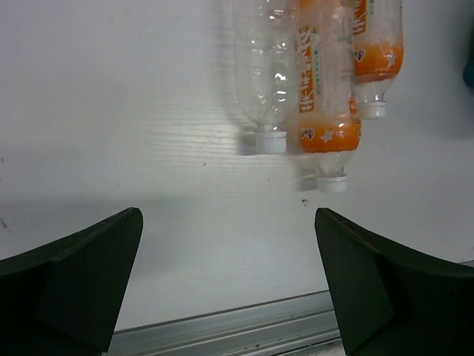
If I poke the orange plastic bottle near x=328, y=119 on its right side, will it slide toward the centre of the photo?
Yes.
To close up the packing gap between the gripper and the orange plastic bottle near x=328, y=119, which direction should the orange plastic bottle near x=328, y=119 be pushed, as seen from the camera, left or right?
Left.
